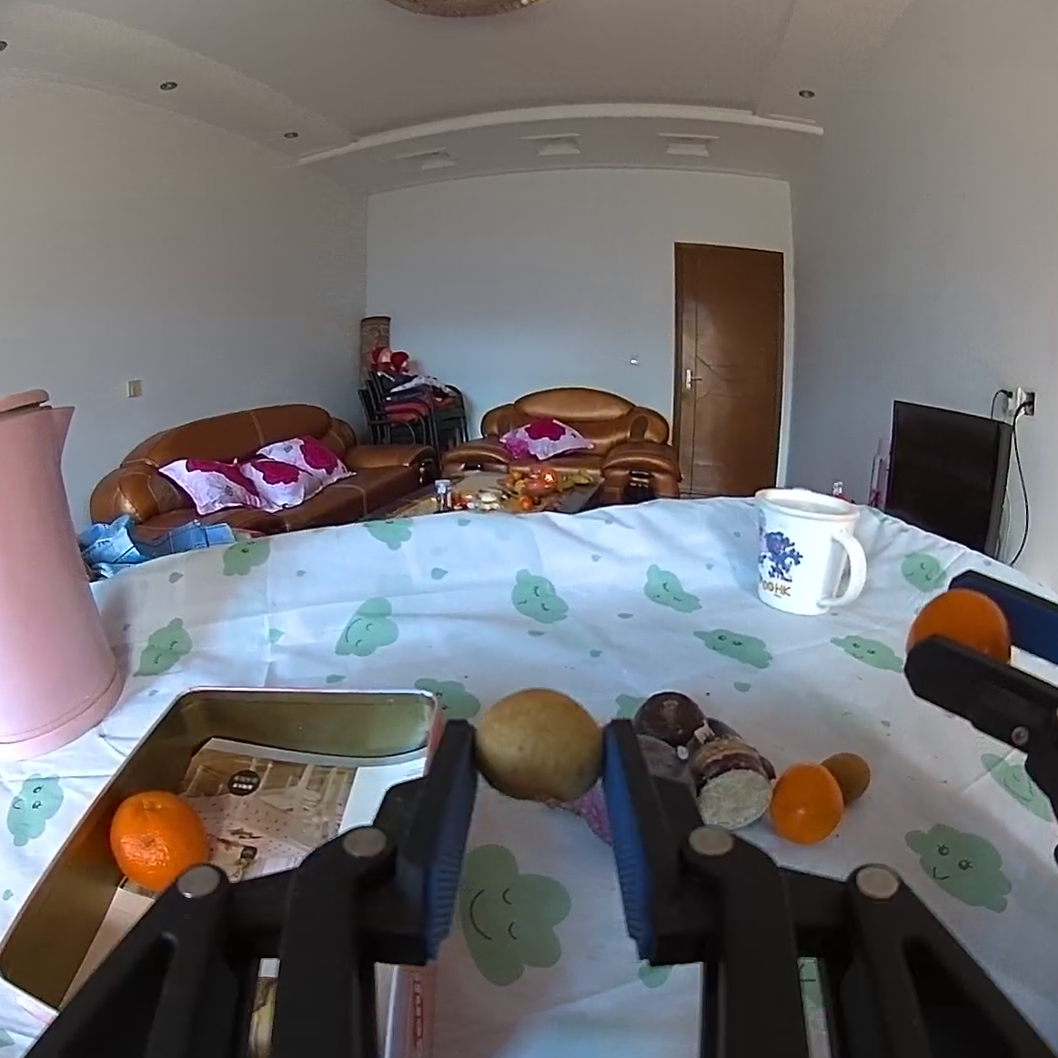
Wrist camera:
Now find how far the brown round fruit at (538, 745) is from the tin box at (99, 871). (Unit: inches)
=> 8.4 in
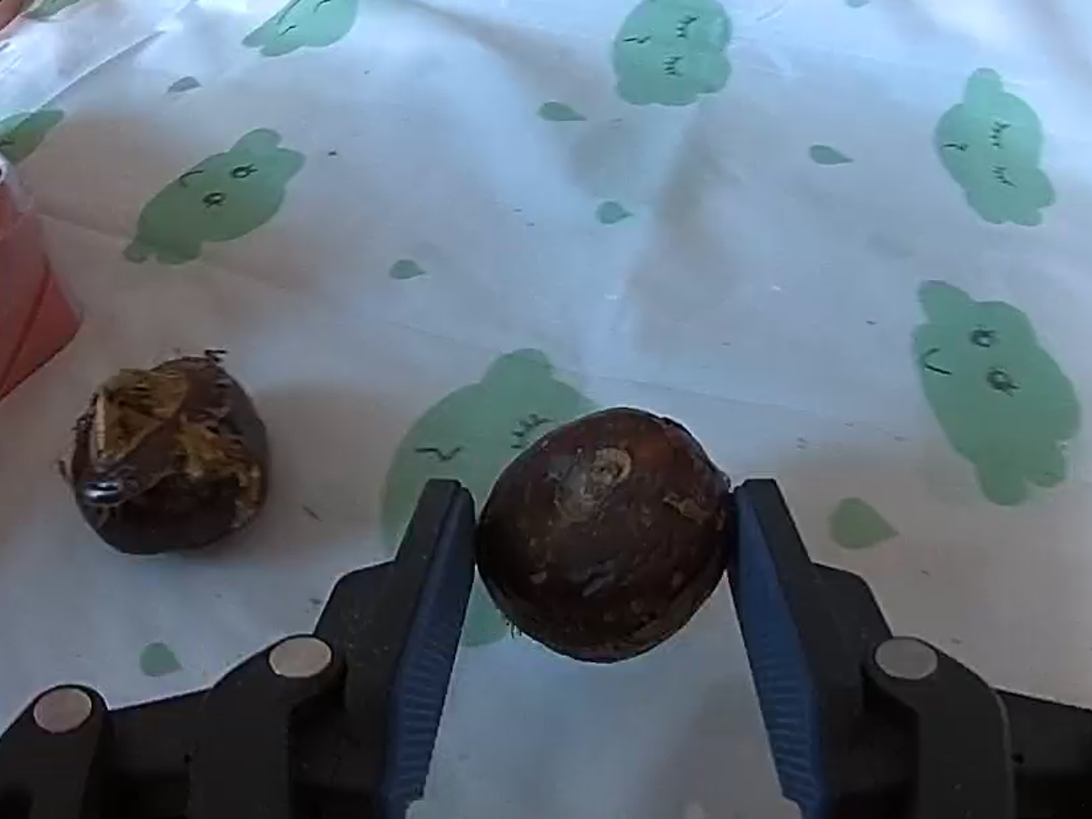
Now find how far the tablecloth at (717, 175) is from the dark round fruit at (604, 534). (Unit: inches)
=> 5.8 in
